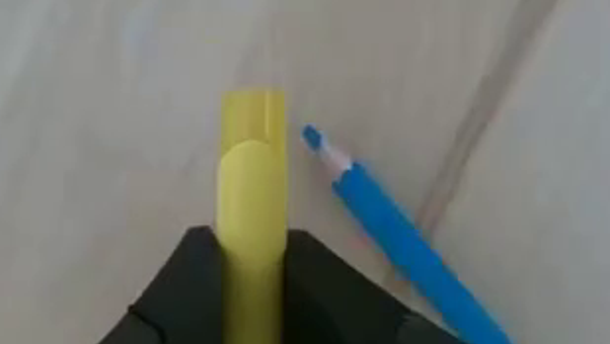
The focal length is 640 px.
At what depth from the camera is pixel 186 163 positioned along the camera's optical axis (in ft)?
0.460

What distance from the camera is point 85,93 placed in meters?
0.139

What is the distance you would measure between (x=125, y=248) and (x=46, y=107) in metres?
0.037

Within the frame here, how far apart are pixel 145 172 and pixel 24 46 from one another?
0.041 metres

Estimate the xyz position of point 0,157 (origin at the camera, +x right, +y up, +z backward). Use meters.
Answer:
(-0.070, 0.003, -0.139)

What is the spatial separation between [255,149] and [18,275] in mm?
77

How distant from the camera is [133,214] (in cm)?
14.0

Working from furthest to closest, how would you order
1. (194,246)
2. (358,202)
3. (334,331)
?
(358,202) > (194,246) > (334,331)

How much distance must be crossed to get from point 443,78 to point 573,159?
1.22 inches

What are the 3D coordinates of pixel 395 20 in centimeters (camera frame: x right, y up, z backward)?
(1.9, 3.2, -14.1)

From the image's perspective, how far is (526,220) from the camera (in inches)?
5.60

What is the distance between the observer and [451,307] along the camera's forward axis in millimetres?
138

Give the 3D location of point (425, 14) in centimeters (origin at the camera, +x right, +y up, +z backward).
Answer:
(2.5, 3.4, -14.2)

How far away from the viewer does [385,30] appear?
0.141 meters

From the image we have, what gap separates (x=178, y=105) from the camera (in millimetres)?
140

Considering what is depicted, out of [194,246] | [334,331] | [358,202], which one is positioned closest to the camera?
[334,331]

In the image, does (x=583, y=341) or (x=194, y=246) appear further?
(x=583, y=341)

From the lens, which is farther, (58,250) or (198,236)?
(58,250)

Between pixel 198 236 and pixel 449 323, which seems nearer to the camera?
pixel 198 236

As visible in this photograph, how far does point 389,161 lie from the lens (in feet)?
0.464

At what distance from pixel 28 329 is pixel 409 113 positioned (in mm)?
98

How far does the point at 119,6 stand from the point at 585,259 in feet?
0.370

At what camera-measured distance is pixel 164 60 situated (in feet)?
0.459
